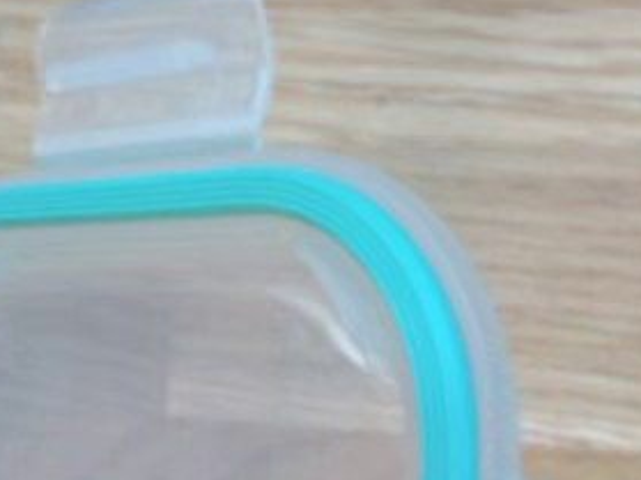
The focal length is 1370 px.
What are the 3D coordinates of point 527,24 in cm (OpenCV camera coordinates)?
(3.6, -3.8, 24.0)

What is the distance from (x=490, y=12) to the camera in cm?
24.2

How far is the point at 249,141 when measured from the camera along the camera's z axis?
0.795ft

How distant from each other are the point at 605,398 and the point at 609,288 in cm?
1.8

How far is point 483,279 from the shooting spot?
0.24 m

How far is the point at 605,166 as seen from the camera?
23.7cm

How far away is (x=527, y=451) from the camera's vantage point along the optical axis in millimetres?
235

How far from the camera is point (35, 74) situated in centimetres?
25.4

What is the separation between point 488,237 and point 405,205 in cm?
1.5

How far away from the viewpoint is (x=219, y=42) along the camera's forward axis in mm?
246

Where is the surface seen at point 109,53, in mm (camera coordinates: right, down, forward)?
(-39, -34, 250)

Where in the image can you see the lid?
(168, 465)

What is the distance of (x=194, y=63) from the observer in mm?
246
